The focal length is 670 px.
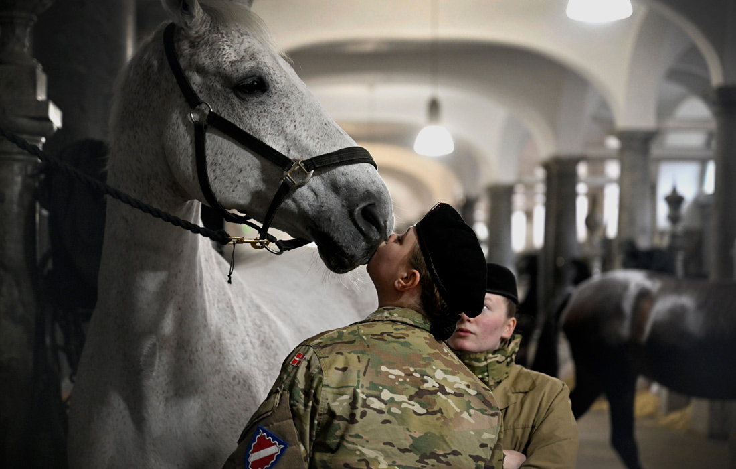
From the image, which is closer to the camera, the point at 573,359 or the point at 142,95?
the point at 142,95

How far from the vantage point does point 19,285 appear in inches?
98.0

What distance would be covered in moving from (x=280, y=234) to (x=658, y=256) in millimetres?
5915

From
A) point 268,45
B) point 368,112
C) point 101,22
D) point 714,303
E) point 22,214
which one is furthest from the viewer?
point 368,112

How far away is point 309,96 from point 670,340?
15.0 ft

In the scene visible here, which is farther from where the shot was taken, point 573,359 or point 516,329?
point 573,359

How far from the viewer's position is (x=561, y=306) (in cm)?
645

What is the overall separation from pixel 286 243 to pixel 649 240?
9111 millimetres

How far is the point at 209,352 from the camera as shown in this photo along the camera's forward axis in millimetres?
1899

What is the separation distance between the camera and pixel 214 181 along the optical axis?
1730 mm

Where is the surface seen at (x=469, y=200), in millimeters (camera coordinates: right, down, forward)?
(3303, -1101, 21859)

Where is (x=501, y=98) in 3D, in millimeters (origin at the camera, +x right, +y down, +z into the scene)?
(2737, -2778, 13758)

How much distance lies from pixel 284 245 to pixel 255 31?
1.91 feet

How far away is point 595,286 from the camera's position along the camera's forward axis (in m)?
6.04

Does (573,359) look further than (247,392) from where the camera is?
Yes

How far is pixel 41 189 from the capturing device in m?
2.62

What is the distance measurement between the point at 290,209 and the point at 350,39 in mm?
9680

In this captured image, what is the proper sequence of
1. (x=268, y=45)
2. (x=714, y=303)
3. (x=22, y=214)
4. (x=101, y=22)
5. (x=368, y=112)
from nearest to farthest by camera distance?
1. (x=268, y=45)
2. (x=22, y=214)
3. (x=101, y=22)
4. (x=714, y=303)
5. (x=368, y=112)

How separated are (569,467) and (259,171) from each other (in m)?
1.13

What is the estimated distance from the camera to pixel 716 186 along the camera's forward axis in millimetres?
7090

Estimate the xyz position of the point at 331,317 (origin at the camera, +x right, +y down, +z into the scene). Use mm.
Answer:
(-158, 362, 2912)

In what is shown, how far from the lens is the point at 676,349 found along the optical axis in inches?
209

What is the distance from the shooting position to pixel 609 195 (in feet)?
100
